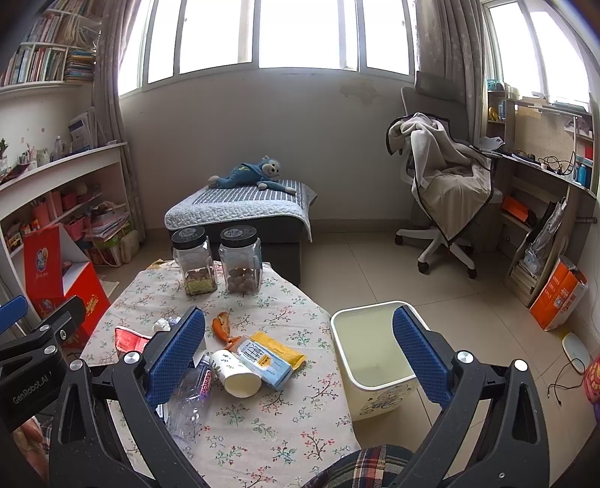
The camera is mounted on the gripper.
the office chair at 441,89 vs the cream bin at 371,360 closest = cream bin
sensor-to-pixel 411,171 distance (inches) = 45.6
nearest pick (pixel 143,308, pixel 139,170) = pixel 143,308
camera range to pixel 313,146 (inches) = 49.9
